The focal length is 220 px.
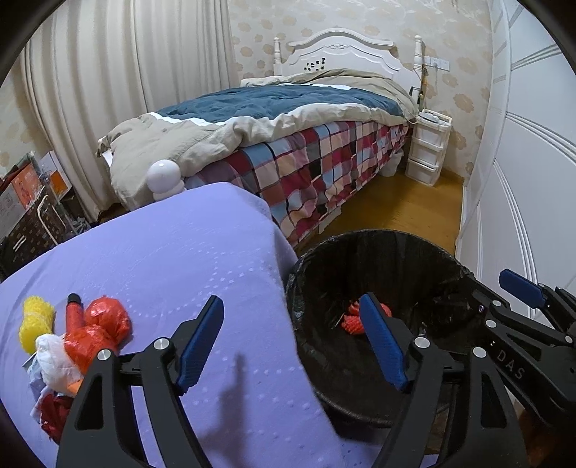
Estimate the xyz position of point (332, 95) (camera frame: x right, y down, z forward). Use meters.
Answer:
(0.162, -0.575, 0.719)

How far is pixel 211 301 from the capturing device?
0.349 feet

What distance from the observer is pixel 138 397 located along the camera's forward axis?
9.9 cm

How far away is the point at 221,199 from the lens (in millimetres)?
266

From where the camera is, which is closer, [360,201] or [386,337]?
[386,337]

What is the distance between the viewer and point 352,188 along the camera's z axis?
0.929 meters

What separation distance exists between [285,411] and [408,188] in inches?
65.79

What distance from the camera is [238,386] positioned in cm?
11.3

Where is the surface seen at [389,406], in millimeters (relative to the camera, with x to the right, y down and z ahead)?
(99, 164, 159)

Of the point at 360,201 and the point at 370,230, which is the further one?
the point at 360,201

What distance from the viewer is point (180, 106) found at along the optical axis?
35.48 inches

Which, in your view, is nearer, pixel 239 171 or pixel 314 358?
pixel 314 358

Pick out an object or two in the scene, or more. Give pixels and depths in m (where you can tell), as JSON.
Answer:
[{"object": "purple-covered table", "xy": [173, 259], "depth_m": 0.195}, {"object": "rack", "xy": [428, 148], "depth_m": 1.303}, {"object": "bed", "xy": [288, 151], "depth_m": 0.533}, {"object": "red bag", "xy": [97, 331]}, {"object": "yellow foam net", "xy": [34, 322]}]

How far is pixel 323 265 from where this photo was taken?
0.301 metres

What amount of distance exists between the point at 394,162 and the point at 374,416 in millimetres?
1645

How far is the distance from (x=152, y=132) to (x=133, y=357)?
0.720 meters

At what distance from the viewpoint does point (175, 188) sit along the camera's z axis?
0.303 m

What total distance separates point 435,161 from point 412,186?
28.0 centimetres
